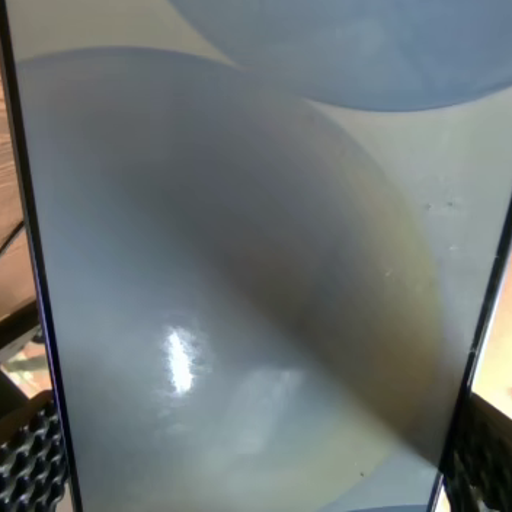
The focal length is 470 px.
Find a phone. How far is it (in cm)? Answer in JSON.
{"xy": [272, 250], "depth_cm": 7.5}
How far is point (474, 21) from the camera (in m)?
0.061
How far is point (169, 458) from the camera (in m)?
0.091
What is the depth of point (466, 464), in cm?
7.3
